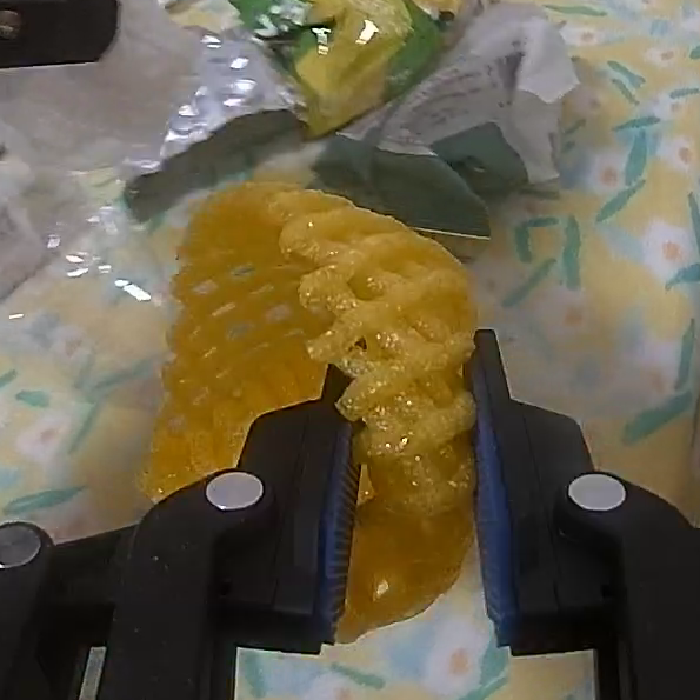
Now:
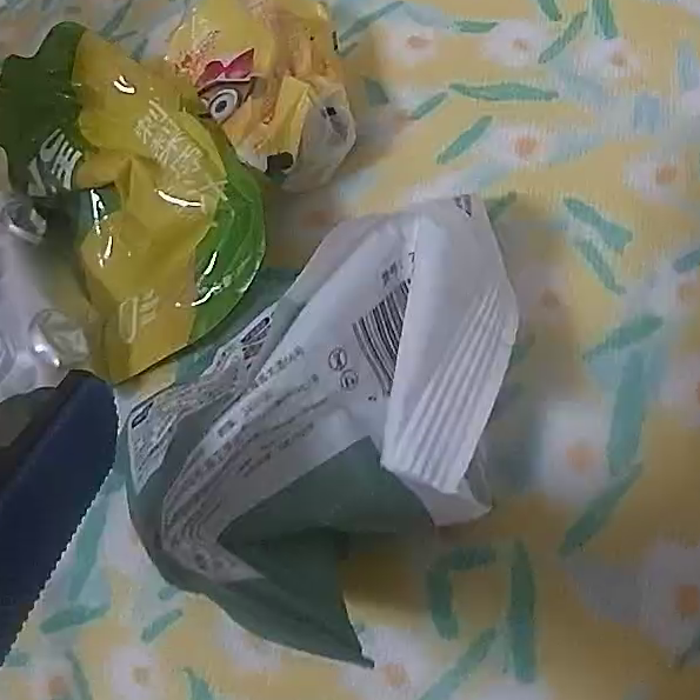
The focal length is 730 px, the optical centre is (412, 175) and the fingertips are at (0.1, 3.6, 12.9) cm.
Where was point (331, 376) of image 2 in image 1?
[486, 76]
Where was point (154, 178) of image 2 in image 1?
[363, 18]
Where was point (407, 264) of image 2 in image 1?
[525, 42]
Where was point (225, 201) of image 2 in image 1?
[411, 31]
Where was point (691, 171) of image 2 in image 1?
[683, 54]
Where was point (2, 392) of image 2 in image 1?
[255, 108]
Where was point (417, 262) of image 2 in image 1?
[530, 40]
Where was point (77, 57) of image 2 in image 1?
out of view
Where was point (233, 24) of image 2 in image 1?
out of view
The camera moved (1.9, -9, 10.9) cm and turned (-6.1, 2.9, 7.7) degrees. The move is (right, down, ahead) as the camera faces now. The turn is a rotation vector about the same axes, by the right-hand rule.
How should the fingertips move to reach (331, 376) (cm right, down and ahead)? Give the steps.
Match in image 1: (486, 76)
Lens distortion: small
Corrected for the turn = (486, 76) rotated by (6.1, -2.9, -7.7) degrees = (431, -11)
Disparity in y = -11 − 376 = -387 px
Pixels from centre = -11 − 175 = -186 px
Depth = (focal length × move down − pixels from centre × move ahead) / disparity = (730 × (-9) − (-186) × 10.9) / (-387) = (-6570 − (-2027.4)) / (-387) = -4542.6 / (-387) = 11.7 cm
Right of the camera = (x − centre x) × depth / focal length = (331 − 412) × 11.7 / 730 = -1.3 cm
Down from the camera = (y − centre y) × depth / focal length = (376 − 175) × 11.7 / 730 = 3.2 cm
Offset = (right, down, depth) − fingertips = (-1.3, 3.2, 11.7) − (0.1, 3.6, 12.9) = (-1.4, -0.4, -1.2) cm
Between the fingers? yes
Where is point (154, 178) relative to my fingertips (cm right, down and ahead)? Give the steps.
Match in image 1: (363, 18)
Lens distortion: small
Corrected for the turn = (363, 18) rotated by (6.1, -2.9, -7.7) degrees = (297, -56)
Disparity in y = -56 − 178 = -234 px
Pixels from centre = -56 − 175 = -231 px
Depth = (focal length × move down − pixels from centre × move ahead) / disparity = (730 × (-9) − (-231) × 10.9) / (-234) = (-6570 − (-2517.9)) / (-234) = -4052.1 / (-234) = 17.3 cm
Right of the camera ≈ -6.4 cm
Down from the camera ≈ 0.1 cm
Offset = (right, down, depth) − fingertips = (-6.4, 0.1, 17.3) − (0.1, 3.6, 12.9) = (-6.5, -3.5, 4.4) cm
Between the fingers? no
